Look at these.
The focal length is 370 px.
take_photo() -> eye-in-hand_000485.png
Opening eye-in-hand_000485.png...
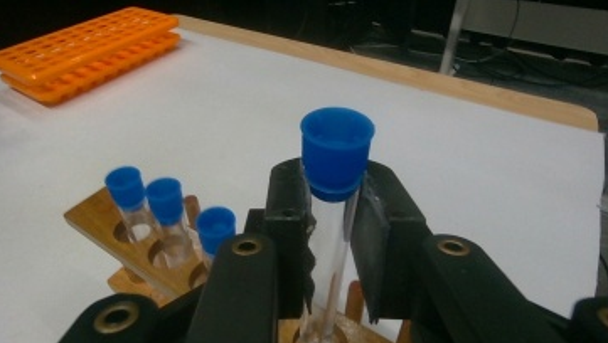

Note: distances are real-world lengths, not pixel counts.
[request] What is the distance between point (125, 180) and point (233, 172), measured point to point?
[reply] 194 mm.
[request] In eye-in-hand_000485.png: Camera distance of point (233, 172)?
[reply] 365 mm.
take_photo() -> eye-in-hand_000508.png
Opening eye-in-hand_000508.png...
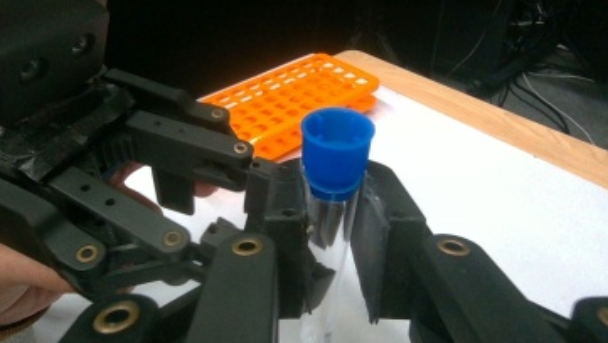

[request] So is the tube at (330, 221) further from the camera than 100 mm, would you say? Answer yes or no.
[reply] No.
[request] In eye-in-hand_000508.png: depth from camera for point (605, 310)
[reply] 57 mm.
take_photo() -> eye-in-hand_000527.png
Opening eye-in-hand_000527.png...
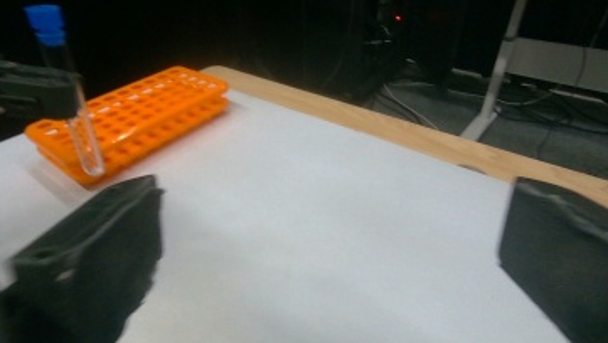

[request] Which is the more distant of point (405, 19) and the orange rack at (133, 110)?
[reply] Point (405, 19).
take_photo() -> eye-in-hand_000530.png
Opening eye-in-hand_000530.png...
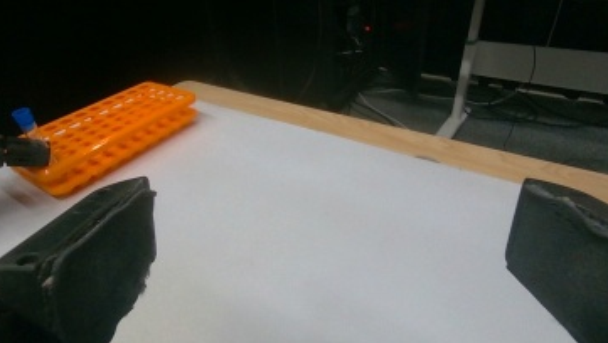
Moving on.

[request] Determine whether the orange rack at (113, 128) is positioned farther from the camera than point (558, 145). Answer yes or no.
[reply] No.
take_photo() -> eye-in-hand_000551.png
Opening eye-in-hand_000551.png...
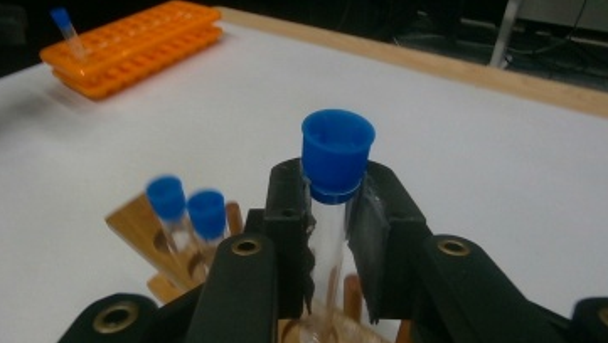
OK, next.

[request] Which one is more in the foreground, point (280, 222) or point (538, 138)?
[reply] Point (280, 222).
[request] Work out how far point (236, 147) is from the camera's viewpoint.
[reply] 387 mm.
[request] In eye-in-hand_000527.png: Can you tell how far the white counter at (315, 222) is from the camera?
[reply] 371 mm.
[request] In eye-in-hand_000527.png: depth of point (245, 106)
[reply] 570 mm.
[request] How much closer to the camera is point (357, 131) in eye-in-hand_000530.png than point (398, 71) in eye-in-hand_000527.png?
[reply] 1569 mm.
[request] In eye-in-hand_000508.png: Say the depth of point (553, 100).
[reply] 1609 mm.
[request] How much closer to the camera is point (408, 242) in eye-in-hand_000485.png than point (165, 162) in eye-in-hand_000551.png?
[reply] 300 mm.
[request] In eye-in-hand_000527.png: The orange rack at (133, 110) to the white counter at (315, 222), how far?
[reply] 288 mm.
